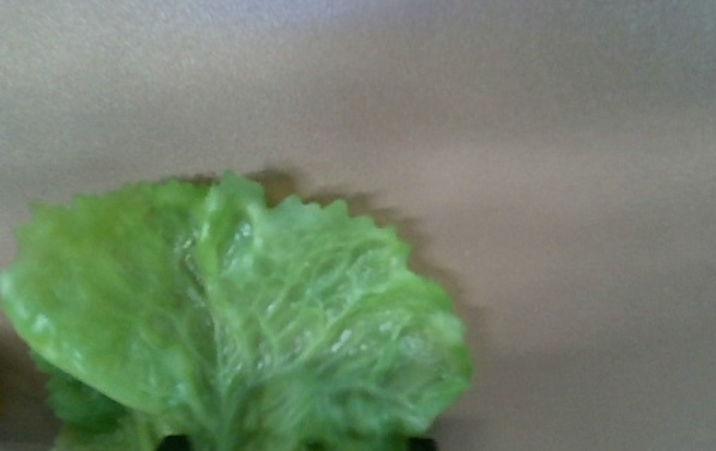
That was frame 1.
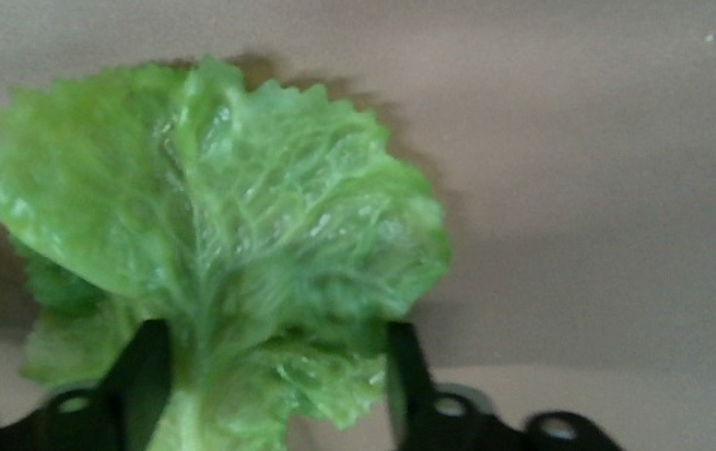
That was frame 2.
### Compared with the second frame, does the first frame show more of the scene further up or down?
Up.

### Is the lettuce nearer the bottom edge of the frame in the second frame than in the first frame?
No.

